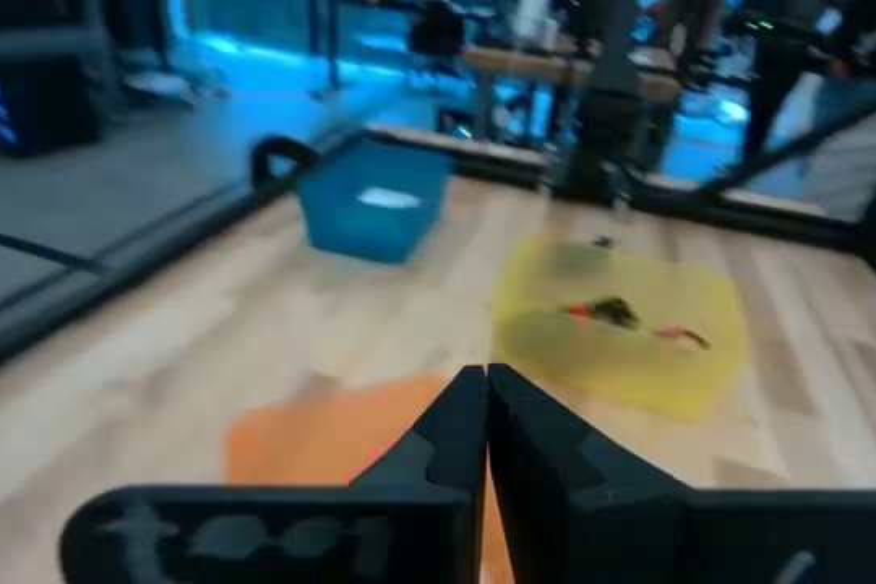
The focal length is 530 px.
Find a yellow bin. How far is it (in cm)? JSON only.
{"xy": [643, 367], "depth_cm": 38.0}
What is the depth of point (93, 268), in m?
2.035
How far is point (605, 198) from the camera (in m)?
0.748
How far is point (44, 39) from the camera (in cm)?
296.0
